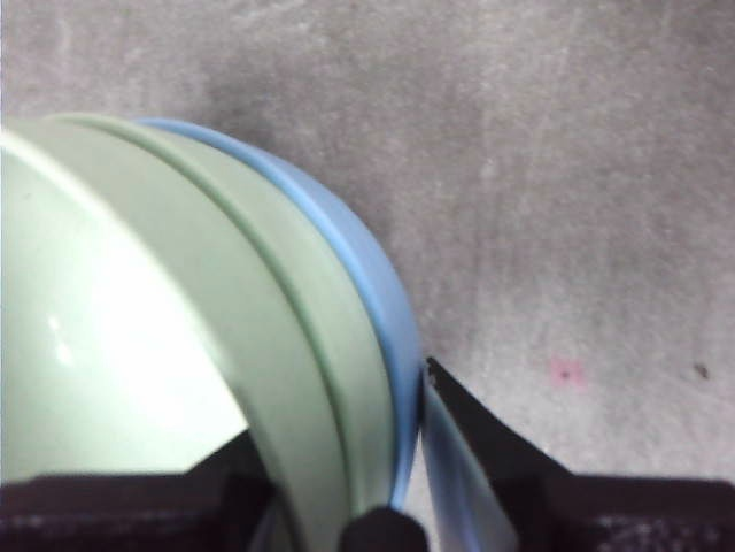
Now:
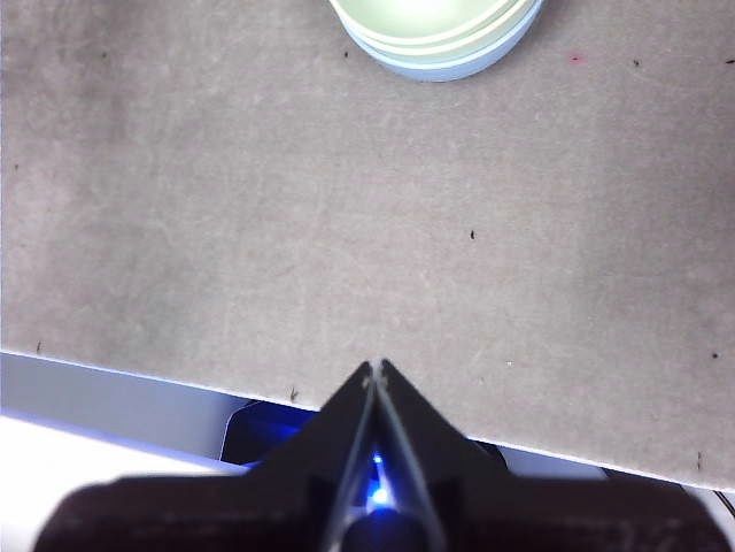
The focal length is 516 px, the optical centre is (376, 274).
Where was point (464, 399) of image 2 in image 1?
out of view
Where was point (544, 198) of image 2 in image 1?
out of view
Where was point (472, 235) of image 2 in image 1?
out of view
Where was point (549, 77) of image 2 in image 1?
[527, 412]
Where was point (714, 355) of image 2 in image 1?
out of view
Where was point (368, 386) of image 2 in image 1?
on the gripper
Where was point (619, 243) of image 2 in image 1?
out of view
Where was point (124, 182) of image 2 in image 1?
out of view
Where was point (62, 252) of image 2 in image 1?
out of view
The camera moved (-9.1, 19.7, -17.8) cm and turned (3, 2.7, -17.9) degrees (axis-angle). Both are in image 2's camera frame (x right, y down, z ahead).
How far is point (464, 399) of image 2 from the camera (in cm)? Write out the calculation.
Match in image 1: out of view, so can't triangulate
Depth ≈ 33.2 cm
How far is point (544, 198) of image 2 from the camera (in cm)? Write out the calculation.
Match in image 1: out of view, so can't triangulate
Depth ≈ 33.7 cm
